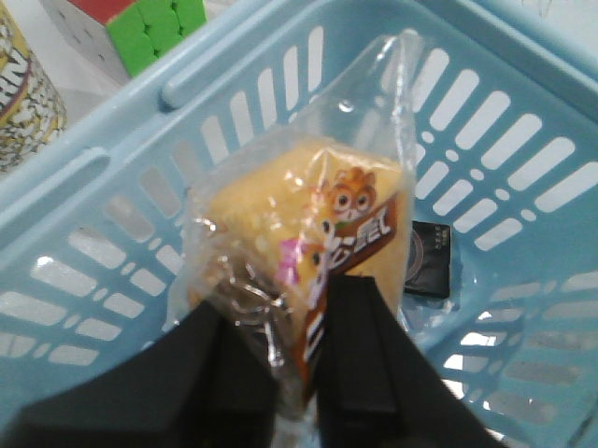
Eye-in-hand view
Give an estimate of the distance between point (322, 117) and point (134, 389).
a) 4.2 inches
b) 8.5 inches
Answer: a
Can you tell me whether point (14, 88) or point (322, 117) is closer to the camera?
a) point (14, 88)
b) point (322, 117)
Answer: b
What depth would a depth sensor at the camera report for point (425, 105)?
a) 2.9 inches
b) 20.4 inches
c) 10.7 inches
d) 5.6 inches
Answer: c
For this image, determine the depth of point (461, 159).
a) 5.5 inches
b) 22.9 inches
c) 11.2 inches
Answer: c
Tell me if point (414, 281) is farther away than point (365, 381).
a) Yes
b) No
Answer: a
